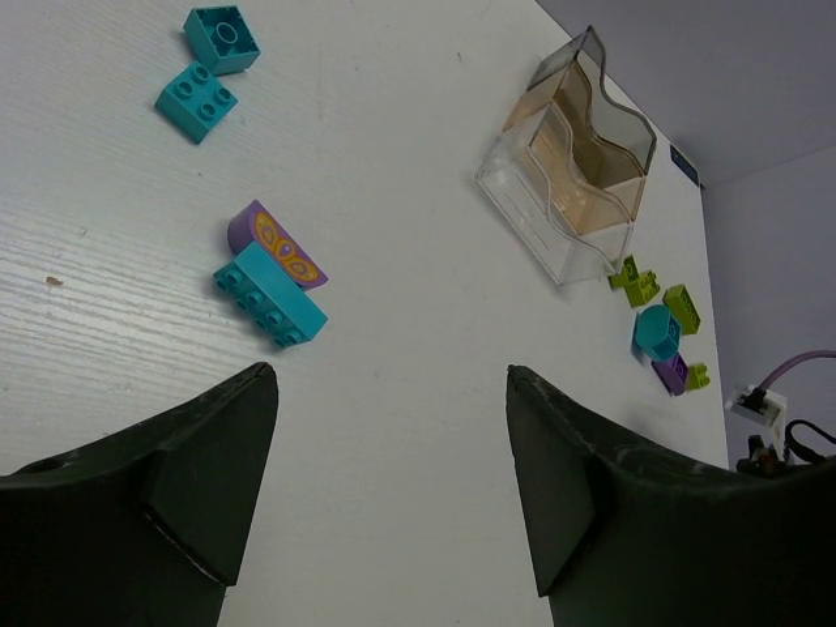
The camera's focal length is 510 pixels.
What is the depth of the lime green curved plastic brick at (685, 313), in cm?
70.0
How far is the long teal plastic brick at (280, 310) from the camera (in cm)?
28.7
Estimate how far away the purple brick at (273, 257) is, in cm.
29.4
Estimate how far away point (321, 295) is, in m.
0.349
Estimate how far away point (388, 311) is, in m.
0.384
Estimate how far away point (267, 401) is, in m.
0.140
